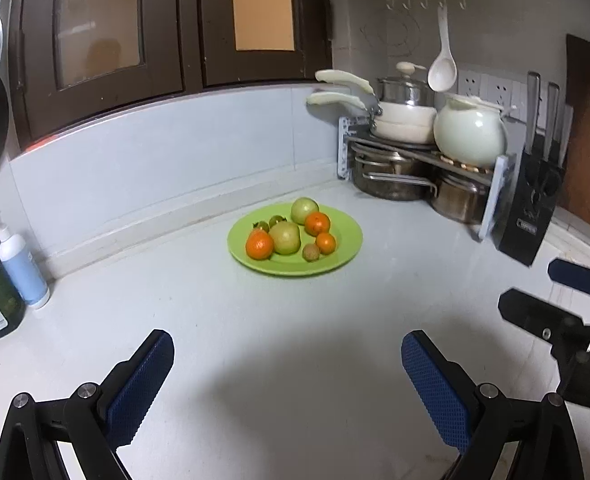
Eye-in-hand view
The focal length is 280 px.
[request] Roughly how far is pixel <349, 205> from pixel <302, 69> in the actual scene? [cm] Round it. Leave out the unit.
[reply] 37
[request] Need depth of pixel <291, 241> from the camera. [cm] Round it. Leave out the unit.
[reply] 41
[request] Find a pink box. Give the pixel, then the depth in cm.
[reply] Pink box not visible.
